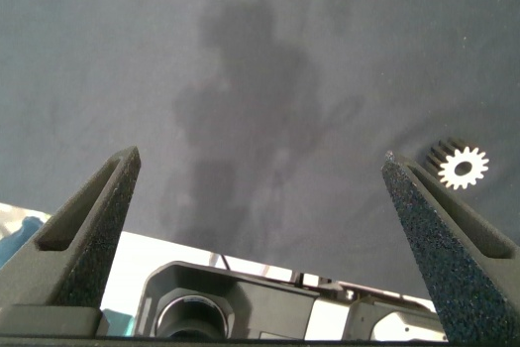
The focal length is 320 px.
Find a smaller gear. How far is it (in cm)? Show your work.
Position in the image: (456, 159)
Endpoints: (439, 143), (475, 180)
Size in the image = sqrt((475 - 439)^2 + (180 - 143)^2) = 52 px
Physical size: about 4.4 cm
Distance from the camera = focal length * physical size / size in the image = 320 * 4.4 / 52 = 27.1 cm
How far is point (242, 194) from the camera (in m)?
0.337
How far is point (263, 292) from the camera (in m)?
0.438
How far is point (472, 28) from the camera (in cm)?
26.0
